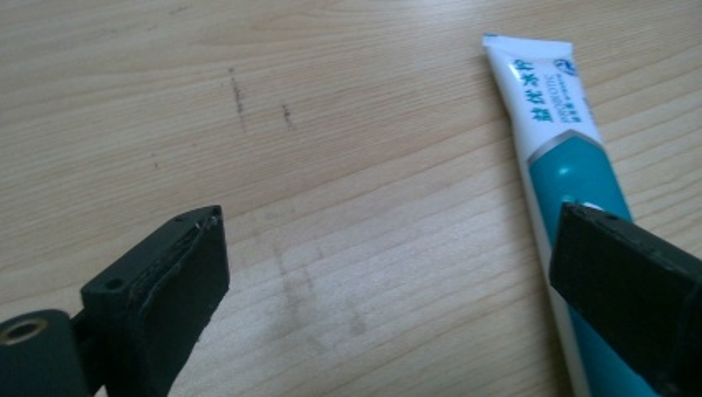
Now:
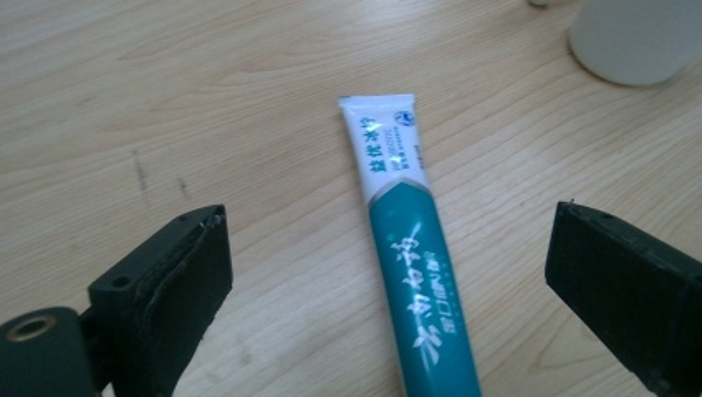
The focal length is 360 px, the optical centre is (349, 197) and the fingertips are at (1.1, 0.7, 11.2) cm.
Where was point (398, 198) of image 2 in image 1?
[572, 154]
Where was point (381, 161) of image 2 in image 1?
[545, 109]
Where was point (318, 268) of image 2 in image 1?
[452, 231]
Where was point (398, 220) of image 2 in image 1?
[574, 179]
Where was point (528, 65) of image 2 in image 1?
out of view
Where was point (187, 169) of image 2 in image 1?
[293, 96]
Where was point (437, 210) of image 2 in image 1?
[616, 177]
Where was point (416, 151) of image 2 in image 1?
[585, 104]
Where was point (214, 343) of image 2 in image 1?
[318, 302]
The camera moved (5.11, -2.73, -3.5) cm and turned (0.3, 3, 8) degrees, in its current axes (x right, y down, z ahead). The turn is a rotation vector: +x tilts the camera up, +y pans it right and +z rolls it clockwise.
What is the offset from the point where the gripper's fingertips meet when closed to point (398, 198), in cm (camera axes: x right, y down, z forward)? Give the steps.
Same point in image 1: (572, 154)
Lens distortion: small
With the camera's turn undone = (572, 154) rotated by (-0.3, -3, -8) degrees = (539, 129)
Disparity in x = 539 - 398 = 141 px
Pixels from centre = 539 - 349 = 190 px
Depth = (focal length × move right - pixels from centre × move ahead) / disparity = (360 × 5.11 - 190 × (-3.5)) / 141 = (1839.6 - (-665)) / 141 = 2504.6 / 141 = 17.8 cm
Right of the camera = (x - centre x) × depth / focal length = (398 - 349) × 17.8 / 360 = 2.4 cm
Down from the camera = (y - centre y) × depth / focal length = (198 - 197) × 17.8 / 360 = 0.0 cm
From the fingertips = (right, down, depth) - fingertips = (2.4, 0.0, 17.8) - (1.1, 0.7, 11.2) = (1.3, -0.7, 6.6) cm
If I closed now, would that point be between the fingertips? no
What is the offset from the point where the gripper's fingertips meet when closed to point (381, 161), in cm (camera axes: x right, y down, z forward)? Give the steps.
Same point in image 1: (545, 109)
Lens distortion: small
With the camera's turn undone = (545, 109) rotated by (-0.3, -3, -8) degrees = (508, 89)
Disparity in x = 508 - 381 = 127 px
Pixels from centre = 508 - 349 = 159 px
Depth = (focal length × move right - pixels from centre × move ahead) / disparity = (360 × 5.11 - 159 × (-3.5)) / 127 = (1839.6 - (-556.5)) / 127 = 2396.1 / 127 = 18.9 cm
Right of the camera = (x - centre x) × depth / focal length = (381 - 349) × 18.9 / 360 = 1.7 cm
Down from the camera = (y - centre y) × depth / focal length = (161 - 197) × 18.9 / 360 = -1.9 cm
From the fingertips = (right, down, depth) - fingertips = (1.7, -1.9, 18.9) - (1.1, 0.7, 11.2) = (0.6, -2.6, 7.7) cm
If I closed now, would that point be between the fingertips? no
